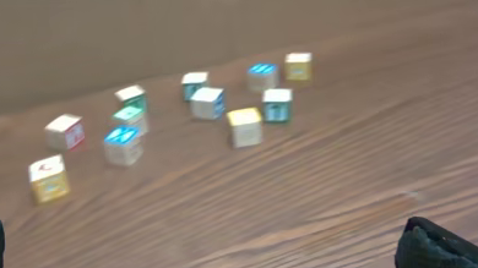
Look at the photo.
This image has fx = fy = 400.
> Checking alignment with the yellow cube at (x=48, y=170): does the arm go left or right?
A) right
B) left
B)
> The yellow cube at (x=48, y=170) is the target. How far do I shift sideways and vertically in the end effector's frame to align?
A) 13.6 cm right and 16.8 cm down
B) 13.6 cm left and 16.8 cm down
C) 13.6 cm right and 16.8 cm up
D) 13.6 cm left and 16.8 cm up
B)
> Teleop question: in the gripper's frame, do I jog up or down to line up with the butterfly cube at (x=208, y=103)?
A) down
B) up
A)
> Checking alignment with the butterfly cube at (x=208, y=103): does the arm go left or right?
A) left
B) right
B)
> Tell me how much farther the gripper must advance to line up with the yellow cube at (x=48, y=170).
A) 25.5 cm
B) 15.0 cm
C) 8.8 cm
A)
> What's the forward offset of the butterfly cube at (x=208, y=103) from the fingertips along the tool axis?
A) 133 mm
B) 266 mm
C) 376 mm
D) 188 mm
C)
